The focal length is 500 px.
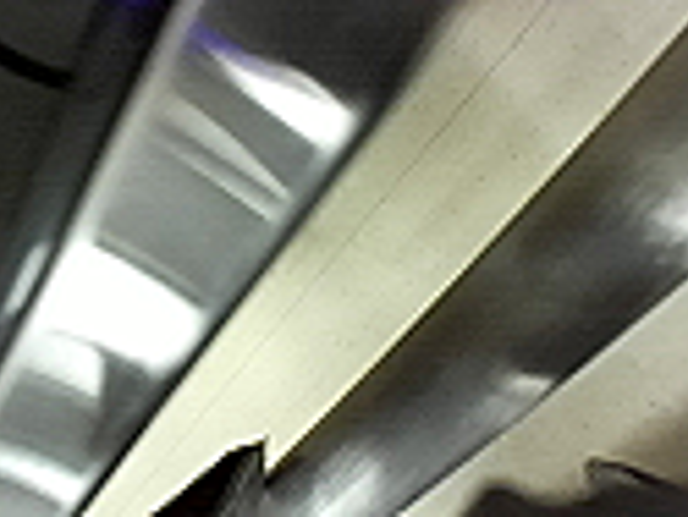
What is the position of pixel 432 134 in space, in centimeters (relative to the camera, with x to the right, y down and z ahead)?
(13.3, -18.8, 74.9)

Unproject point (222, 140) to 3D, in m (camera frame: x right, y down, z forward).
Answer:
(-0.028, -0.028, 0.117)

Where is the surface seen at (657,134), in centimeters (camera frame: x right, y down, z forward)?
(11.4, -4.5, 17.8)

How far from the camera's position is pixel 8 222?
0.445 ft

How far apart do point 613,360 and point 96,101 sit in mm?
761

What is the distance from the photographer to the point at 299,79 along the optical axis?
0.11 metres

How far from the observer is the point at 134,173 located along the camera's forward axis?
0.385 ft

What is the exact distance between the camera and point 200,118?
4.42 inches

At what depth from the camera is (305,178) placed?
125mm

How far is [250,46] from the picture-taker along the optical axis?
0.339ft

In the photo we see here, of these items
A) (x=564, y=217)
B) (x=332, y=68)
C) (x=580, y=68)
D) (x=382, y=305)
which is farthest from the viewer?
(x=382, y=305)

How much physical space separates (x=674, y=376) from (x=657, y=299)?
619 mm

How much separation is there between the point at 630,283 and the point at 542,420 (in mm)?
653

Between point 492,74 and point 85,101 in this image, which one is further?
point 492,74

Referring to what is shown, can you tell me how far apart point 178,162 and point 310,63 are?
38mm

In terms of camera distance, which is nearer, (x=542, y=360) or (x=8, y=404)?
(x=8, y=404)

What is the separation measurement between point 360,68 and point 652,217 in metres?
0.13

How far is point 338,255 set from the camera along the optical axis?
846 millimetres

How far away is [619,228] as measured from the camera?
0.602 feet

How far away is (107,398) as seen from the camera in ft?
0.51

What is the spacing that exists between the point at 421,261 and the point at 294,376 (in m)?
0.34

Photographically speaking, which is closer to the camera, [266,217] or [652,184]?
[266,217]

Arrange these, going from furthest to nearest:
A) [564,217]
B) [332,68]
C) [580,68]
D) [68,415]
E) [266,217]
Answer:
[580,68]
[564,217]
[68,415]
[266,217]
[332,68]
